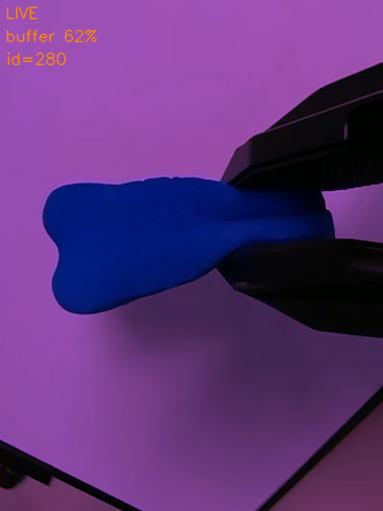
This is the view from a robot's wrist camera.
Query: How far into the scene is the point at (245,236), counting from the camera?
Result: 11.1 cm
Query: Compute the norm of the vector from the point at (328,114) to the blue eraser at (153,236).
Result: 4.8 cm
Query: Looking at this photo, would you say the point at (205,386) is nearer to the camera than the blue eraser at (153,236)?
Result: no
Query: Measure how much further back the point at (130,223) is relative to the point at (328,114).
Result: 3.1 cm
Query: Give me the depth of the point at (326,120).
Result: 8.5 cm
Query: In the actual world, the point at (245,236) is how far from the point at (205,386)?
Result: 12.5 cm
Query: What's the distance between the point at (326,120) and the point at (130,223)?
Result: 5.1 cm
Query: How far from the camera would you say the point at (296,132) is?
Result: 9.3 cm
